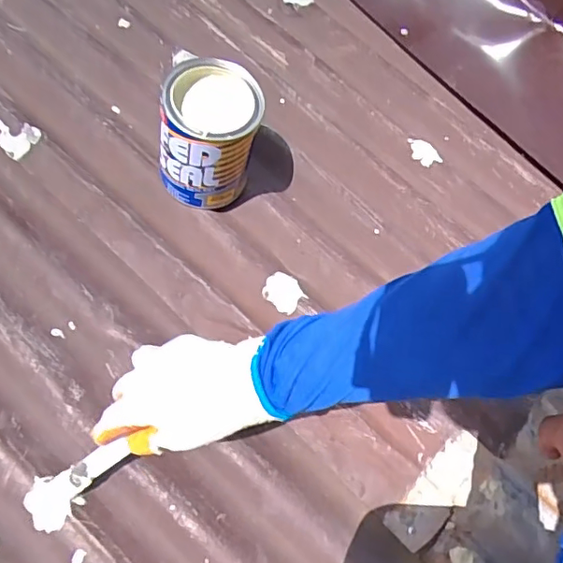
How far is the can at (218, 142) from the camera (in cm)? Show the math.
Edge pixels: (212, 57), (212, 210)
Physical size ≈ 16.8 cm
Apparent size = 210 - 57 = 153 px
Focal length ≈ 550 px
Depth = focal length × physical size / apparent size = 550 × 16.8 / 153 = 60.4 cm
